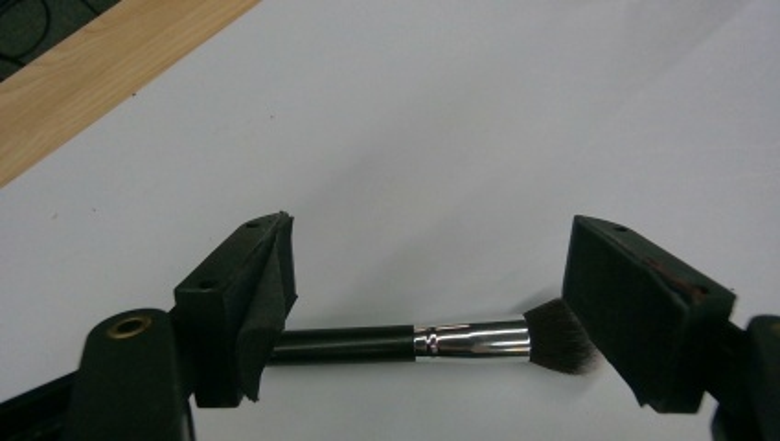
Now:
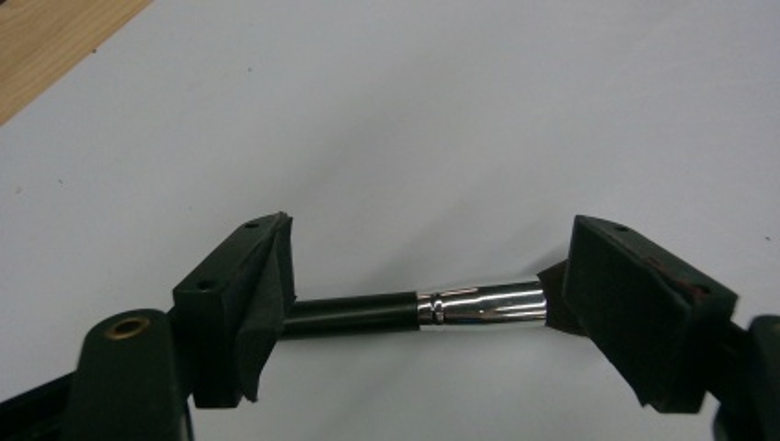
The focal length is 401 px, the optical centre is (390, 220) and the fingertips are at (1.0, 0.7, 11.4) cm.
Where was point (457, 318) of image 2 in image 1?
[450, 351]
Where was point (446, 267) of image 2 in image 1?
[440, 304]
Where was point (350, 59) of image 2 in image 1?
[362, 108]
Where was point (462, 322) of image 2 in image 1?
[455, 355]
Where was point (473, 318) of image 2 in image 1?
[465, 351]
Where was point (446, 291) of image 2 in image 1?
[440, 326]
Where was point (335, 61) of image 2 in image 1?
[349, 110]
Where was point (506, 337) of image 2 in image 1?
[494, 371]
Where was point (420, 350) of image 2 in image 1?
[414, 381]
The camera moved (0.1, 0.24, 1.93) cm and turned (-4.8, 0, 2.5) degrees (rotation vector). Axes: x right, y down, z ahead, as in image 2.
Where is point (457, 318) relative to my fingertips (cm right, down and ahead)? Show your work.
Match in image 1: (450, 351)
Lens distortion: small
Without the rotation = (450, 351) rotated by (4.8, 0, -2.5) degrees = (453, 312)
Shift in y = 312 - 318 = -6 px, too small to triangulate
Depth: about 16.3 cm
Right of the camera = (x - centre x) * depth / focal length = (457 - 390) * 16.3 / 401 = 2.7 cm
Down from the camera = (y - centre y) * depth / focal length = (318 - 220) * 16.3 / 401 = 4.0 cm
Offset = (right, down, depth) - fingertips = (2.7, 4.0, 16.3) - (1.0, 0.7, 11.4) = (1.7, 3.3, 4.9) cm
Between the fingers? no
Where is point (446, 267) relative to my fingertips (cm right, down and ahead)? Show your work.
Match in image 1: (440, 304)
Lens distortion: small
Without the rotation = (440, 304) rotated by (4.8, 0, -2.5) degrees = (442, 267)
Shift in x = 442 - 446 = -4 px, too small to triangulate
Depth: about 18.2 cm
Right of the camera = (x - centre x) * depth / focal length = (446 - 390) * 18.2 / 401 = 2.5 cm
Down from the camera = (y - centre y) * depth / focal length = (267 - 220) * 18.2 / 401 = 2.1 cm
Offset = (right, down, depth) - fingertips = (2.5, 2.1, 18.2) - (1.0, 0.7, 11.4) = (1.5, 1.4, 6.8) cm
Between the fingers? no
